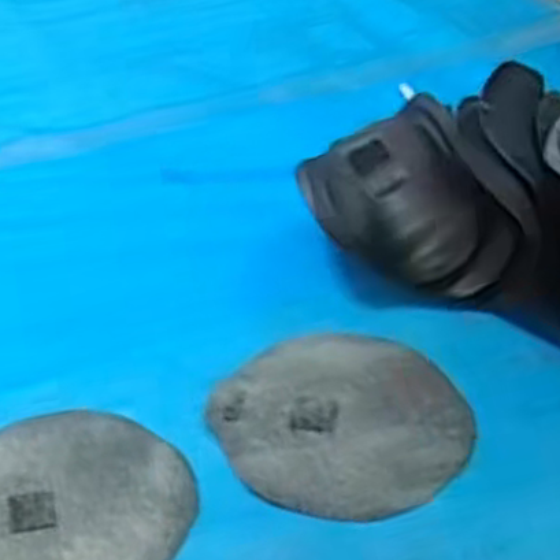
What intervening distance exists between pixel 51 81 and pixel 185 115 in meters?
0.17

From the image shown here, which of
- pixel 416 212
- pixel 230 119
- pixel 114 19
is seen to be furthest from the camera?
pixel 114 19

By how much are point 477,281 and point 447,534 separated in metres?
0.19

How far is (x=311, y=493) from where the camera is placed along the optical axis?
1.848ft

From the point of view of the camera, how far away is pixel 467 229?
68.6cm

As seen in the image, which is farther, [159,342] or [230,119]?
[230,119]

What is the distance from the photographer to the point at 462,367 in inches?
24.96

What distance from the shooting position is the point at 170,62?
1.04m

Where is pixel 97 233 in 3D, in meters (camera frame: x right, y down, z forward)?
(-0.141, -0.036, 0.758)

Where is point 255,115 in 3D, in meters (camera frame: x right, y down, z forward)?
(-0.023, -0.145, 0.888)

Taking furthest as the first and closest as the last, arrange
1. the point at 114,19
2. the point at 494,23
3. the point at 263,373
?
1. the point at 114,19
2. the point at 494,23
3. the point at 263,373

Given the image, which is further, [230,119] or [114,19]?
[114,19]

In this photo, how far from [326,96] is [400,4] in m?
0.22

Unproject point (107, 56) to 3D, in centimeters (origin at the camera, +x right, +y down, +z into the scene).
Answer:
(-18.4, -23.6, 104.7)

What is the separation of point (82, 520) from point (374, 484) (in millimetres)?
168

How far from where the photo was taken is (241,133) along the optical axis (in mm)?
850

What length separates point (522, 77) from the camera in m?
0.72

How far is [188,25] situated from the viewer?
109.3cm

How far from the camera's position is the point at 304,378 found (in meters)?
0.63

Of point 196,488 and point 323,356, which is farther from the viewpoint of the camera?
point 323,356

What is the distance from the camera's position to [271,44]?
3.439ft

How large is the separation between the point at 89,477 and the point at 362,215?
0.880 ft

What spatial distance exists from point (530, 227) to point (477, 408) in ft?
0.38
